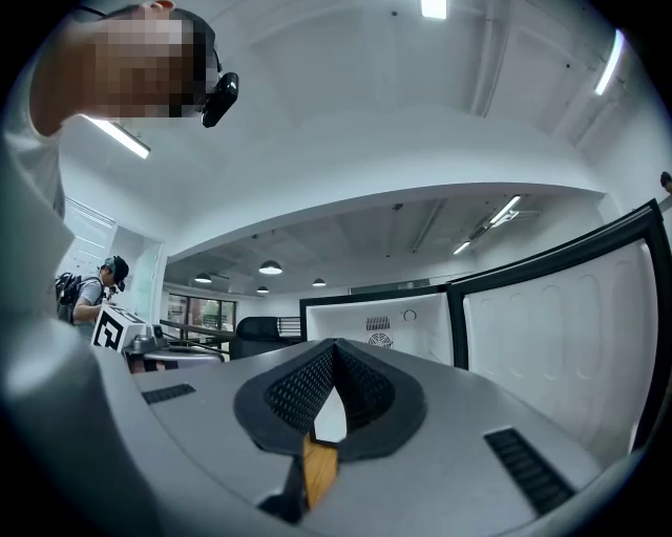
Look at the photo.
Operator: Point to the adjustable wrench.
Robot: not in frame
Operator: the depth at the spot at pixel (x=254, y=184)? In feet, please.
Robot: 6.0
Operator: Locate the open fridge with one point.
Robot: (x=377, y=327)
